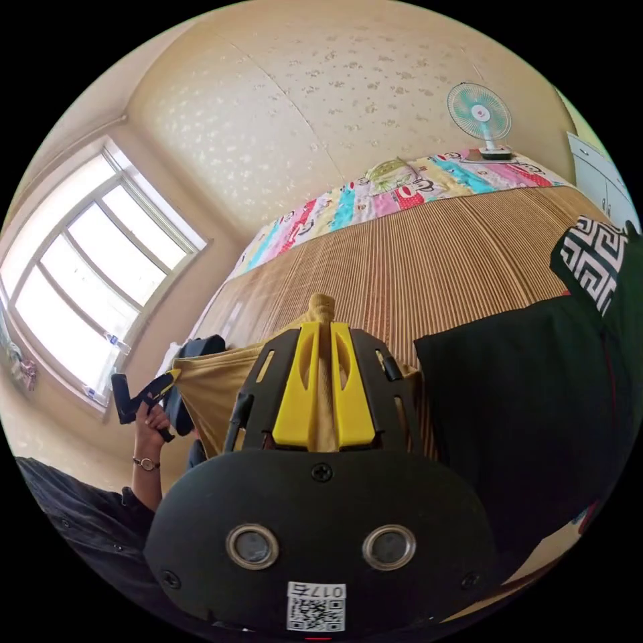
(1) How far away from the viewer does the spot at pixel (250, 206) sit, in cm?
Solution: It's roughly 165.9 centimetres from the lens.
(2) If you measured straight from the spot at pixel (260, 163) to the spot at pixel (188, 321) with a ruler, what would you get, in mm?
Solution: Straight line: 1636 millimetres.
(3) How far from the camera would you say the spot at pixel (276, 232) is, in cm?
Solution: That's 142.7 centimetres.
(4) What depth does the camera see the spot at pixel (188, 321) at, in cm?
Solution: About 156.0 centimetres from the camera.
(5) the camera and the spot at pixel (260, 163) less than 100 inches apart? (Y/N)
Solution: Y
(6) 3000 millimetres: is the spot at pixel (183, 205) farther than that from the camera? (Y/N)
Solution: N
